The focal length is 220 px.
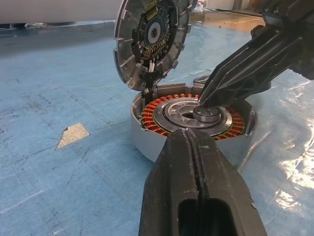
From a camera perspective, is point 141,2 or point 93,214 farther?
point 141,2

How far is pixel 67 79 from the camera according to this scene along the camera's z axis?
0.959ft

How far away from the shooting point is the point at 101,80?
0.955 feet

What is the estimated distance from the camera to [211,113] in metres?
0.163

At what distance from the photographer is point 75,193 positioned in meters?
0.135

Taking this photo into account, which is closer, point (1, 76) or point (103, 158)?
point (103, 158)

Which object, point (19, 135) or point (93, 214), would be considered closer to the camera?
point (93, 214)

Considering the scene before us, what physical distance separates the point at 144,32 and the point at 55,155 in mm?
113

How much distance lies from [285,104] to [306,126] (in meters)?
0.043

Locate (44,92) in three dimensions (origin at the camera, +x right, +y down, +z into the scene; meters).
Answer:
(-0.129, -0.029, 0.257)

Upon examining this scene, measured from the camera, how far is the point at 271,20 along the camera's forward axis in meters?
0.147

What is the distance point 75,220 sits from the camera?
119 millimetres

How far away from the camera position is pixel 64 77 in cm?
29.6

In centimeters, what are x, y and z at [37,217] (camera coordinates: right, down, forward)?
(-6.5, 5.5, 12.0)

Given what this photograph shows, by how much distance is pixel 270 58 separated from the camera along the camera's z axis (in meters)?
0.142

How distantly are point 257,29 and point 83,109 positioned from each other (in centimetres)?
17.3

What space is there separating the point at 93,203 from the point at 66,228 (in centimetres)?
1.9
